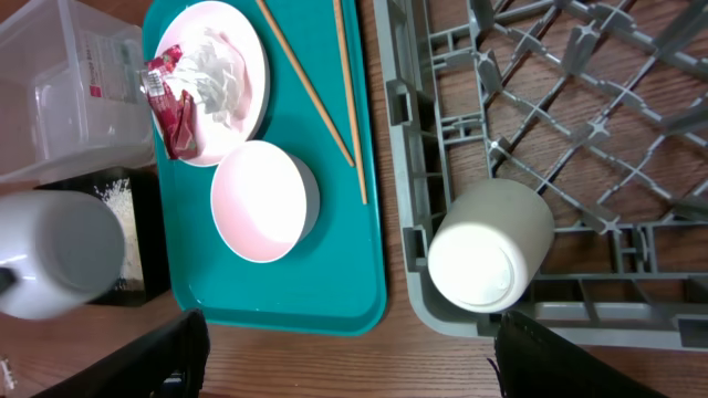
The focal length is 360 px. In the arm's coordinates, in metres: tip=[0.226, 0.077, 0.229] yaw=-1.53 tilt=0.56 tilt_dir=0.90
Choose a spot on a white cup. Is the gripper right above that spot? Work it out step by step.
White cup: pixel (492, 239)
Going straight down, the gripper lands at: (444, 243)
Offset right in the image: about 0.026 m
Offset up in the image: about 0.005 m
Image right, in the arm's axes = (cos(yaw), sin(yaw)) = (cos(-1.53), sin(-1.53)) = (0.041, -0.999)
Image up, in the arm's axes = (-sin(yaw), cos(yaw)) = (0.999, 0.041)
Move = offset right * image right + offset up * image up = 0.026 * (0.041, -0.999) + 0.005 * (0.999, 0.041) = (0.006, -0.026) m
Goal = tip + move = (0.226, 0.077) + (0.006, -0.026) = (0.232, 0.051) m
Length of the move = sqrt(0.006^2 + (-0.026)^2) = 0.027 m
Lined up (within 0.02 m)? 0.027 >= 0.02, so no
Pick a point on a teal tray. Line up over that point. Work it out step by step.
Teal tray: pixel (315, 292)
Going straight down, the gripper lands at: (444, 243)
Offset right in the image: about -0.156 m
Offset up in the image: about -0.089 m
Image right, in the arm's axes = (cos(yaw), sin(yaw)) = (cos(-1.53), sin(-1.53)) = (0.041, -0.999)
Image up, in the arm's axes = (-sin(yaw), cos(yaw)) = (0.999, 0.041)
Move = offset right * image right + offset up * image up = -0.156 * (0.041, -0.999) + (-0.089) * (0.999, 0.041) = (-0.095, 0.152) m
Goal = tip + move = (0.226, 0.077) + (-0.095, 0.152) = (0.131, 0.229) m
Length of the move = sqrt((-0.095)^2 + 0.152^2) = 0.179 m
Already lined up (within 0.02 m)? 0.179 >= 0.02, so no
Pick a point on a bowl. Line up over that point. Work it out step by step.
Bowl: pixel (263, 184)
Going straight down, the gripper lands at: (444, 243)
Offset right in the image: about -0.214 m
Offset up in the image: about 0.027 m
Image right, in the arm's axes = (cos(yaw), sin(yaw)) = (cos(-1.53), sin(-1.53)) = (0.041, -0.999)
Image up, in the arm's axes = (-sin(yaw), cos(yaw)) = (0.999, 0.041)
Move = offset right * image right + offset up * image up = -0.214 * (0.041, -0.999) + 0.027 * (0.999, 0.041) = (0.018, 0.215) m
Goal = tip + move = (0.226, 0.077) + (0.018, 0.215) = (0.244, 0.292) m
Length of the move = sqrt(0.018^2 + 0.215^2) = 0.216 m
Already lined up (within 0.02 m)? 0.216 >= 0.02, so no
